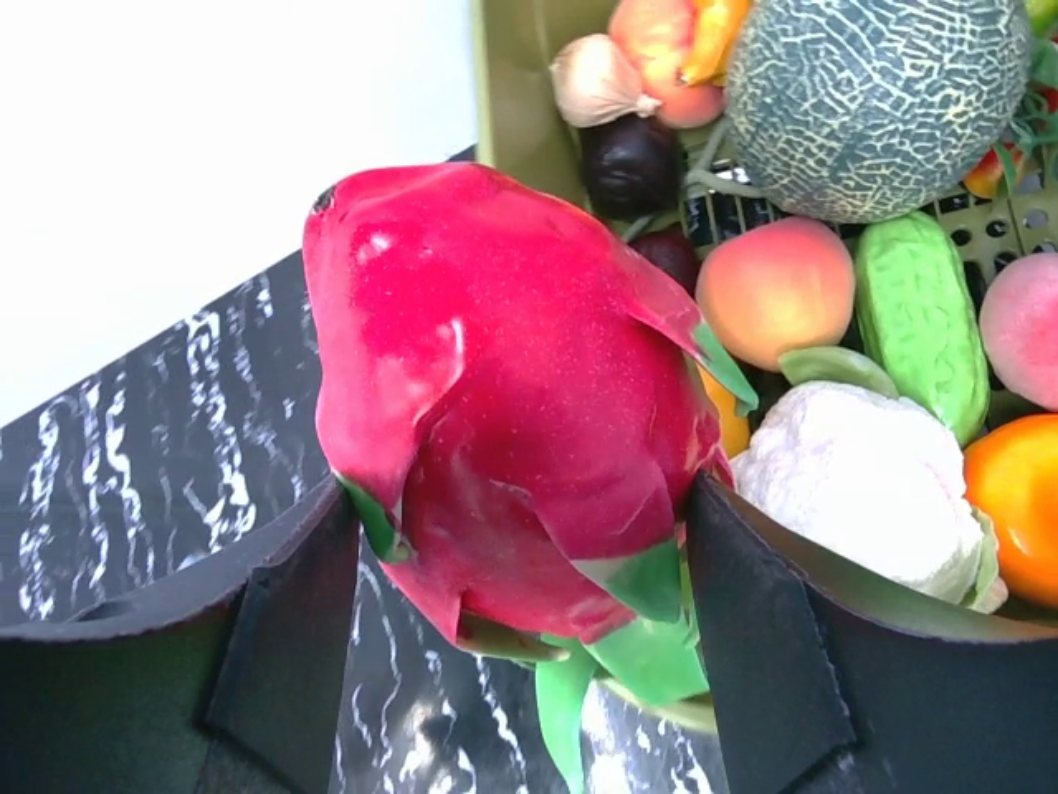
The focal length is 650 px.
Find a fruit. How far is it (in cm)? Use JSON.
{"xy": [777, 285], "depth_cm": 28.5}
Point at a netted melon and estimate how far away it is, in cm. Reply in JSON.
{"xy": [865, 103], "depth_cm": 23.9}
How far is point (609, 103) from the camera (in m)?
0.33
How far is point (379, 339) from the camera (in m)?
0.12
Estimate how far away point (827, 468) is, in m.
0.26
